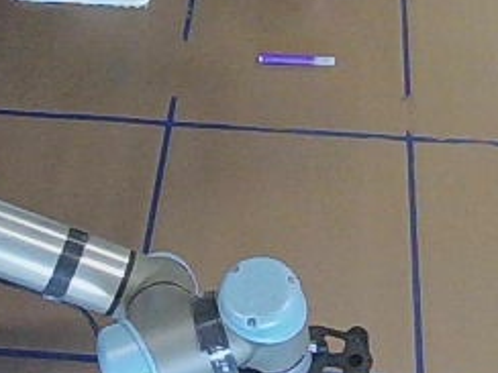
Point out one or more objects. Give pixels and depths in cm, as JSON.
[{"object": "purple highlighter pen", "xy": [303, 60], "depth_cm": 132.9}]
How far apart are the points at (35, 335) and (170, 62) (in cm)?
52.6
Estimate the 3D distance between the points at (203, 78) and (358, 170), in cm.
32.1
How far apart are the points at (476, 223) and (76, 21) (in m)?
0.794
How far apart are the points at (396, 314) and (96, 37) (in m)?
0.724
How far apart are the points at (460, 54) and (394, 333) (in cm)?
55.0
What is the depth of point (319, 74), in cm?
131.2
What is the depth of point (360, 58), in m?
1.341
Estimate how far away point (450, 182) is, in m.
1.191
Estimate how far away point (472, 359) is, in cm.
102.5
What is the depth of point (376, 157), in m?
1.218
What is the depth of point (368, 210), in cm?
115.8
